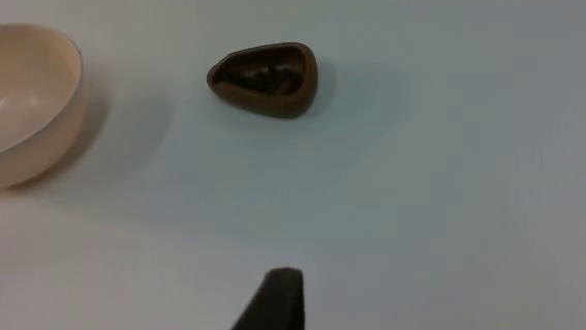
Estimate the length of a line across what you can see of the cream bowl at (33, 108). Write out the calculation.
Physical size ≈ 11.9 cm
Edge pixels: (44, 27), (44, 172)
Size in pixels = 172 - 27 = 145 px
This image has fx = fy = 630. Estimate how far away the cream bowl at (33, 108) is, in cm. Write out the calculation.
Distance = focal length × physical size / size in pixels = 630 × 11.9 / 145 = 51.7 cm
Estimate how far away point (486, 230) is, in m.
0.451
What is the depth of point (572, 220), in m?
0.452
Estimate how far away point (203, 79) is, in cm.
56.6
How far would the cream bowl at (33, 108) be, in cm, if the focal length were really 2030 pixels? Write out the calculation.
Distance = focal length × physical size / size in pixels = 2030 × 11.9 / 145 = 166.6 cm
